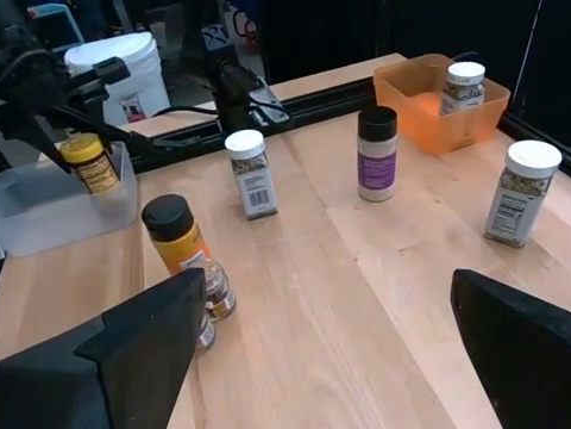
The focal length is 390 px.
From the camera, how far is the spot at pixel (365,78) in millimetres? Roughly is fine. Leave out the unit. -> 703
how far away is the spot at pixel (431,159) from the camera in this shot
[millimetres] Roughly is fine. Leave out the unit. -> 540
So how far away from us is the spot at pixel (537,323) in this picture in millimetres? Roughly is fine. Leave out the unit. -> 72
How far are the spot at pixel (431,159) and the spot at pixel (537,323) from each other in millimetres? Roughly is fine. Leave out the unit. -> 504
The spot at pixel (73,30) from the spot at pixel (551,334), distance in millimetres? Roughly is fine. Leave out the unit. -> 2554
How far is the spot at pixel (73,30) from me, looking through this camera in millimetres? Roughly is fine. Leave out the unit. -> 2084
